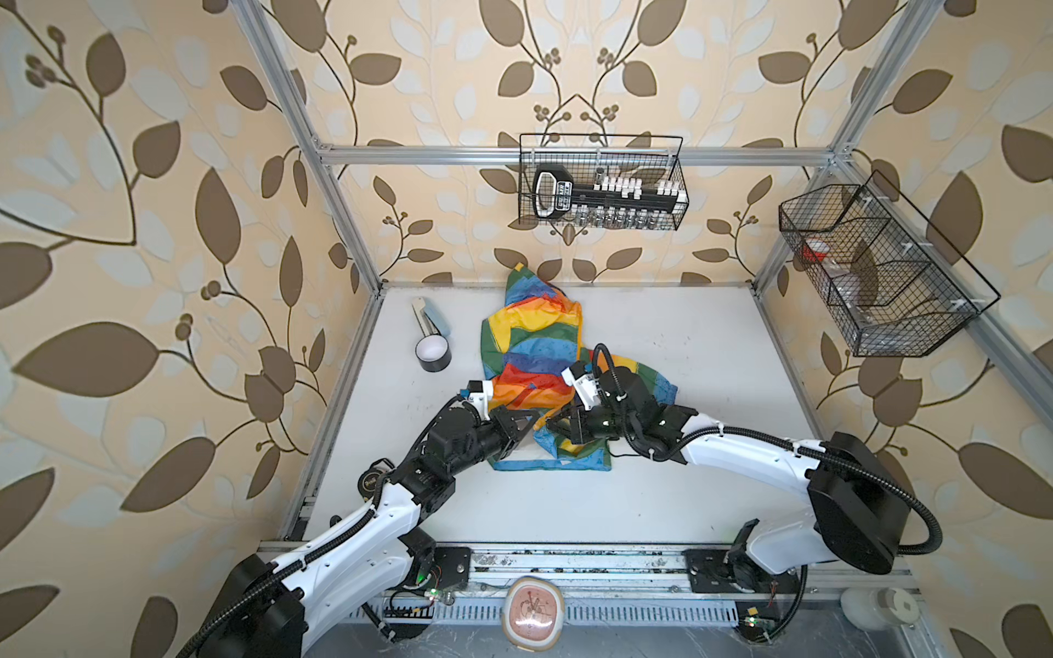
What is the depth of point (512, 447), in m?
0.723
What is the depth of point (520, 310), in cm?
110.5
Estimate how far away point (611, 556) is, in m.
0.777
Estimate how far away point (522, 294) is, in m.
1.102
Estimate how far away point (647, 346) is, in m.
1.096
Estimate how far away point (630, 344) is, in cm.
109.4
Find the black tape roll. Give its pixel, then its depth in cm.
(432, 352), 107.7 cm
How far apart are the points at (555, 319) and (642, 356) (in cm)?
24.9
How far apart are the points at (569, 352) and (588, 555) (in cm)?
45.7
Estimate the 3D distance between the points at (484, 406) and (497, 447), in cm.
7.9
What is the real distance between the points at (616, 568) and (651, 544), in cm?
8.5
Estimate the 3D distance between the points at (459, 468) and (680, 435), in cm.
35.2
